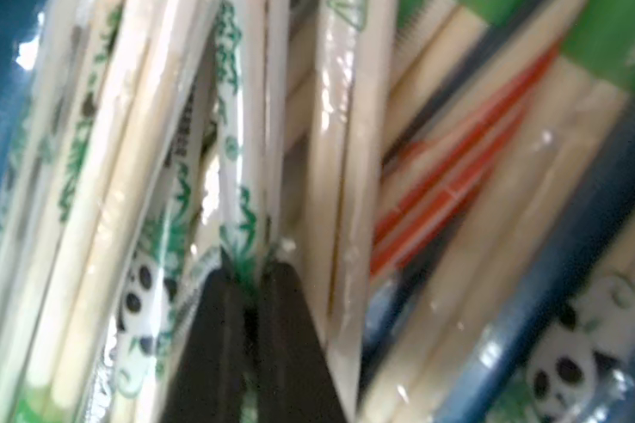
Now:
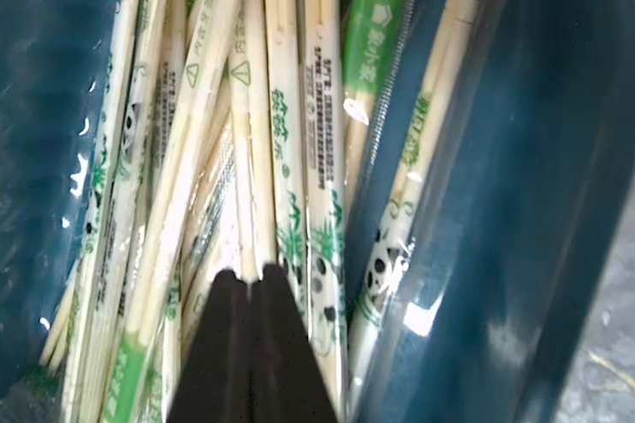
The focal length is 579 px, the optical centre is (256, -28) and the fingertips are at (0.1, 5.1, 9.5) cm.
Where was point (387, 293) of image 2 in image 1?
[580, 420]
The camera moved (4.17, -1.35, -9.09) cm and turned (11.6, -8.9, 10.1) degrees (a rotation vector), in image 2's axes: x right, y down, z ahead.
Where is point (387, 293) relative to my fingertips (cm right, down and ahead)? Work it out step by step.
Match in image 1: (580, 420)
Lens distortion: small
Corrected for the turn = (580, 420) rotated by (-11.6, 8.9, -10.1) degrees = (922, 629)
Shift in x = 922 − 387 = 535 px
Pixels from centre = 922 − 256 = 666 px
Depth = (focal length × move right − pixels from centre × move ahead) ÷ shift = (579 × 4.17 − 666 × (-9.09)) ÷ 535 = (2414.43 − (-6053.94)) ÷ 535 = 8468.37 ÷ 535 = 15.8 cm
Right of the camera ≈ 3.6 cm
Down from the camera ≈ 8.2 cm
From the fingertips = (right, down, depth) − fingertips = (3.6, 8.2, 15.8) − (0.1, 5.1, 9.5) = (3.5, 3.1, 6.3) cm
Would the fingertips close on that exact spot? no
